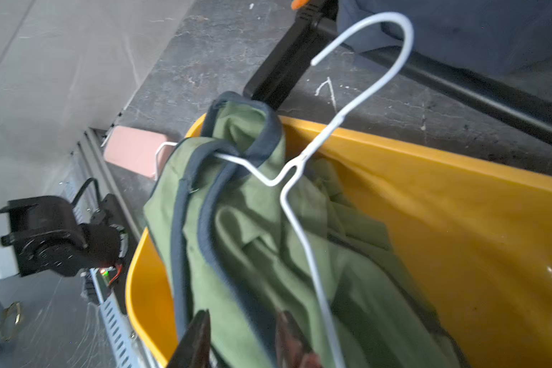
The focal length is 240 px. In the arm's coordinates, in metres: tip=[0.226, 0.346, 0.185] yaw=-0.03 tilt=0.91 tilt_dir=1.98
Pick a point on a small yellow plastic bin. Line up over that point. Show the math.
Small yellow plastic bin: pixel (495, 230)
Where the gripper would land: (285, 308)
Offset right in the picture ≈ 0.127 m
Offset up in the picture ≈ 0.047 m
Picture right, in the arm's axes = (cos(yaw), sin(yaw)) = (cos(-0.03), sin(-0.03)) = (1.000, -0.030)
Picture up, in the arm's axes = (-sin(yaw), cos(yaw)) = (0.030, 1.000)
Move = offset right · picture right + offset up · picture up = 0.127 · (1.000, -0.030) + 0.047 · (0.030, 1.000) = (0.128, 0.043) m
Target = tip + move = (0.226, 0.346) + (0.128, 0.043) = (0.354, 0.389) m
Distance to move = √(0.128² + 0.043²) = 0.135 m
Lined up before moving (within 0.02 m)? 0.135 ≥ 0.02, so no
